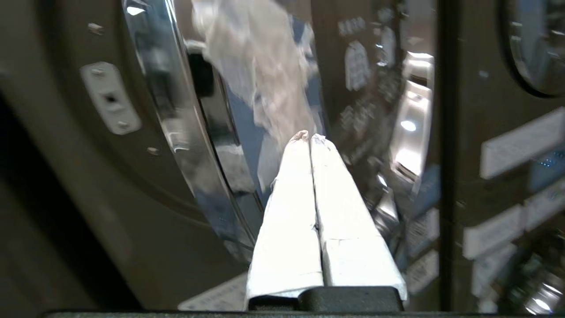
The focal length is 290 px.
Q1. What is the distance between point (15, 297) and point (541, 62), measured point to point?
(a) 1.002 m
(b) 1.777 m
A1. a

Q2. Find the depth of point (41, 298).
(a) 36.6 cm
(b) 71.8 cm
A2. a

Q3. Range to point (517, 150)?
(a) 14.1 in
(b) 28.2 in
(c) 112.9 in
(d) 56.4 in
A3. b

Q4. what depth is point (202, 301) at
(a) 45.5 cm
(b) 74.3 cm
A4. a

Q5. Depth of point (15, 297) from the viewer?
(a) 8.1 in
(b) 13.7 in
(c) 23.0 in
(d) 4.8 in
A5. b

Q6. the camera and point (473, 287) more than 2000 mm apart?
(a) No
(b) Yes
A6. a

